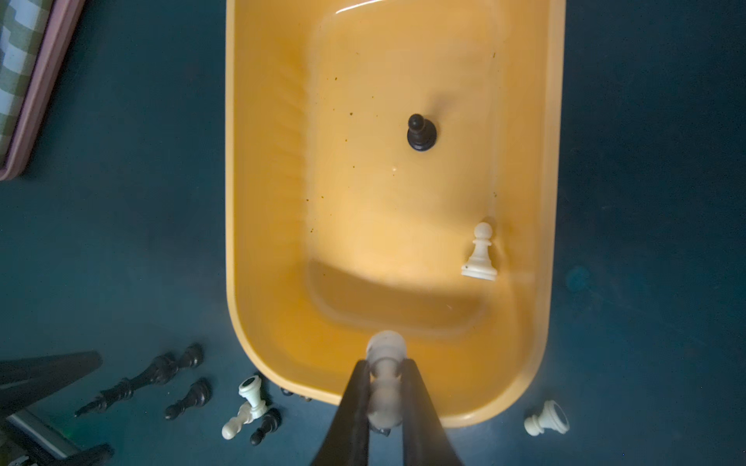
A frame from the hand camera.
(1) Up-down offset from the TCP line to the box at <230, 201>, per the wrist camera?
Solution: Move 3.6 cm up.
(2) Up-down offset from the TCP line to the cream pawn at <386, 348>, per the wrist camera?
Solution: Move 1.3 cm up.
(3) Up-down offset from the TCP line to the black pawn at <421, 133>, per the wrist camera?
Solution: Move 6.5 cm up.
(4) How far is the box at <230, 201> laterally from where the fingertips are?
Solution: Looks like 8.3 cm left.
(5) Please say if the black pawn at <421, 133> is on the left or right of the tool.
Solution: Right, that's it.
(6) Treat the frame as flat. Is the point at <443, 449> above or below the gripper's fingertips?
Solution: In the frame, the point at <443, 449> is below the gripper's fingertips.
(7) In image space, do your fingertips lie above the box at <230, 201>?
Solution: No.
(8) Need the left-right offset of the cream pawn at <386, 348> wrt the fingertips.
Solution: Maybe 0.3 cm right.
